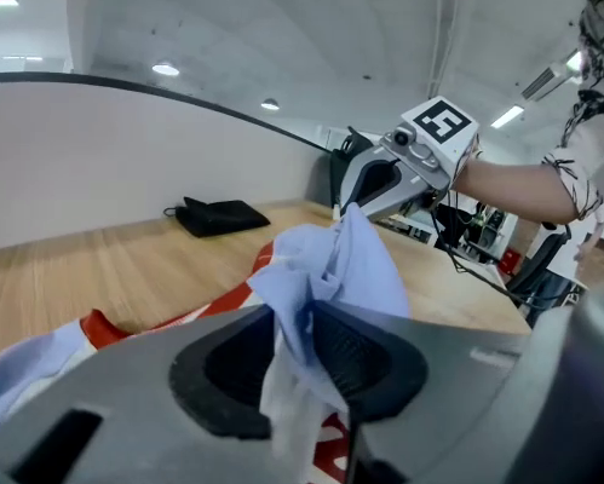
Nearer to camera: the spot at column 378, row 202, or the spot at column 226, row 246?
Answer: The spot at column 378, row 202
which of the spot at column 326, row 82 and the spot at column 157, row 180 does the camera see from farther away
Answer: The spot at column 326, row 82
How far is the spot at column 415, row 143 from me, looking through this camera?
Answer: 7.1 in
Distance of the spot at column 166, row 247 from the lens?
Answer: 9.7 in
Estimate the camera's range to the spot at column 136, row 134.
Answer: 7.9 in
